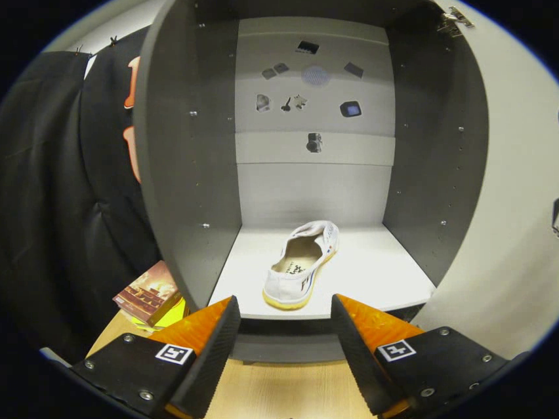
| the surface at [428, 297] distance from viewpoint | 260 mm |
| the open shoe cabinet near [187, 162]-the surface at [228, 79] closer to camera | the open shoe cabinet near [187, 162] |
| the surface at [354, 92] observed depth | 395 mm |
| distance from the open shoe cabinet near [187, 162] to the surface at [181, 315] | 485 mm |
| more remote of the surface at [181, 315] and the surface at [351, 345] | the surface at [181, 315] |
